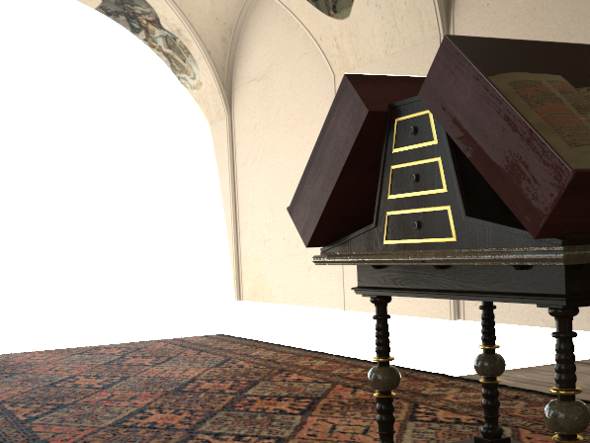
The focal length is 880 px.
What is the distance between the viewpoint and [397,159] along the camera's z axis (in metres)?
3.68

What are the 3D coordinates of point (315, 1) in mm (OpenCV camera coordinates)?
(339, -3725, 15283)

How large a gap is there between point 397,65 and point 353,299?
4.09 meters

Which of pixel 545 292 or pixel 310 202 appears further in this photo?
pixel 310 202

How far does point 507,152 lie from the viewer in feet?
9.72

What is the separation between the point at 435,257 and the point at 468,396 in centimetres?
359

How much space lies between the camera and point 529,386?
7.18 m

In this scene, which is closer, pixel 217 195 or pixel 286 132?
pixel 286 132

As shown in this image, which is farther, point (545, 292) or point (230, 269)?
point (230, 269)

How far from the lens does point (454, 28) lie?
516 inches

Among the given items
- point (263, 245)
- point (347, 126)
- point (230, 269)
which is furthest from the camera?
point (230, 269)

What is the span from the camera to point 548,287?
3.11 meters

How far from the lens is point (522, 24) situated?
1187 centimetres

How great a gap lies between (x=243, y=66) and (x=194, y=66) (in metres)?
1.37

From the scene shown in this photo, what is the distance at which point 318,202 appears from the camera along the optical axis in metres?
4.08

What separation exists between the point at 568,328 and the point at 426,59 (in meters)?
10.8

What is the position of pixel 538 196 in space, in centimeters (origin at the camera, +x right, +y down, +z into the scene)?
(77, -8, 284)

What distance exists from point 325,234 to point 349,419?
2.21 meters

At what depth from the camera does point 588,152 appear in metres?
2.84

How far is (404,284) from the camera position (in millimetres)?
3869

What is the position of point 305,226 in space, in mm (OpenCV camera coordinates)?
(51, 27, 4195)

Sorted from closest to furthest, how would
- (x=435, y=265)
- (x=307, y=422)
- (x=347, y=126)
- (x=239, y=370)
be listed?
(x=435, y=265) → (x=347, y=126) → (x=307, y=422) → (x=239, y=370)

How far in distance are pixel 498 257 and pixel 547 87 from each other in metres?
0.61
